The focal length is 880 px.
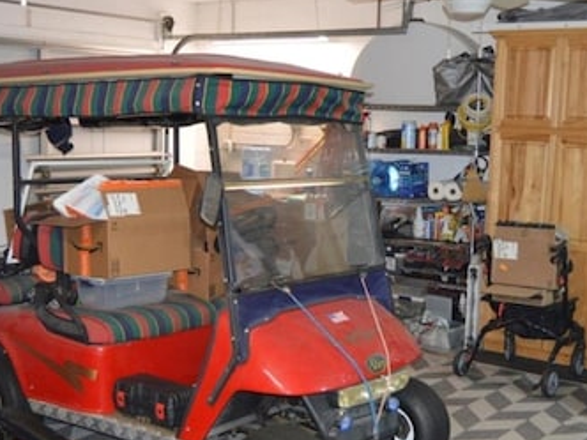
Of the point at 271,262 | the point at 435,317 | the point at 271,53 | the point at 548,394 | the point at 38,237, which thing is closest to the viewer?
the point at 271,262

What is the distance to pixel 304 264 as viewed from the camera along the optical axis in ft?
14.1

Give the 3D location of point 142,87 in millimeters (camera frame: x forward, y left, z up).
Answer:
(4015, 682, 598)

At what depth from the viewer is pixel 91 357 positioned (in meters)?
4.45

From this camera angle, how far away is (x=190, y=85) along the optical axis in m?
3.84

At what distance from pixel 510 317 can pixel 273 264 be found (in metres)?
2.65

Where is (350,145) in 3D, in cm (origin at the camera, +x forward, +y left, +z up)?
(457, -30, 38)

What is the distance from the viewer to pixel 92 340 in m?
4.48

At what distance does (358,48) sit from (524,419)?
13.5 ft

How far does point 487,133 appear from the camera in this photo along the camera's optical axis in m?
7.03

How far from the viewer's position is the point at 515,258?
6.10 metres

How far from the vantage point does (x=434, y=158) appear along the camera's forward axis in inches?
309

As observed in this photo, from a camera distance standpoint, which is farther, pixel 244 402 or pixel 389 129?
pixel 389 129

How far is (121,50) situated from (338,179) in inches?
186

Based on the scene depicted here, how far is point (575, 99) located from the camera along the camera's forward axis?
6378mm

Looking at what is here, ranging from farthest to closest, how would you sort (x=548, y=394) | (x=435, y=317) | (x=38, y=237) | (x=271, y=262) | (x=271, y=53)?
(x=271, y=53) → (x=435, y=317) → (x=548, y=394) → (x=38, y=237) → (x=271, y=262)

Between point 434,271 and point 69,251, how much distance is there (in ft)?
11.2

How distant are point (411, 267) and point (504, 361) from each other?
1.14m

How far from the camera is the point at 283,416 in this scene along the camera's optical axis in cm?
420

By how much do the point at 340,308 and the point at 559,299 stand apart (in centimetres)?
245

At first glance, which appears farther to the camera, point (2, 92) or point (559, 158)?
point (559, 158)

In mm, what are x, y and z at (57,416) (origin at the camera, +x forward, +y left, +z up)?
(4631, 1239, -1031)

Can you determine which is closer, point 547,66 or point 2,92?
point 2,92
